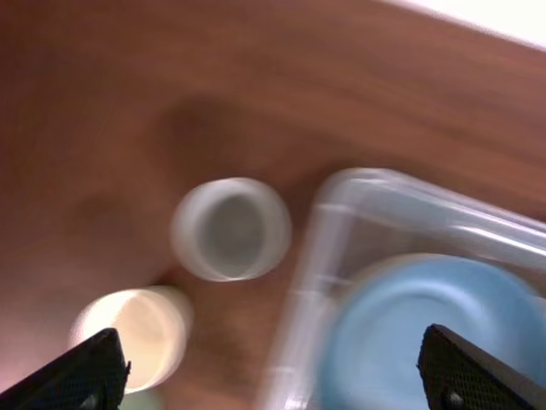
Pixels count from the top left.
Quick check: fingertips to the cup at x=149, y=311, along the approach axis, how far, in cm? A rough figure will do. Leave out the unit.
19
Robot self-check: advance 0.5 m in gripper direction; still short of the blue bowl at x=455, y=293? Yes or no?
No.
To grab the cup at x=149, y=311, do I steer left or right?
left
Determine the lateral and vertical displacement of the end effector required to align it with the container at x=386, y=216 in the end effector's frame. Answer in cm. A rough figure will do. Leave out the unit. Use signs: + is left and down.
(-11, 10)
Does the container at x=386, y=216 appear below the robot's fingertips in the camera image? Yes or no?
No.
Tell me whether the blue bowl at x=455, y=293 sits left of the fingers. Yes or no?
No.
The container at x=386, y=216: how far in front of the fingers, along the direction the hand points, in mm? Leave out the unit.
267
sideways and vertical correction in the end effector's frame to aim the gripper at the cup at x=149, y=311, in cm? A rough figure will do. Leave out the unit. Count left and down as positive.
(11, 16)
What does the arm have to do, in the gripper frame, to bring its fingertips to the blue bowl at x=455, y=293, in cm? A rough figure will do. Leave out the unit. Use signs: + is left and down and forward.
(-16, 14, 20)
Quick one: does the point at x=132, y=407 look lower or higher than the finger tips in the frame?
Lower.
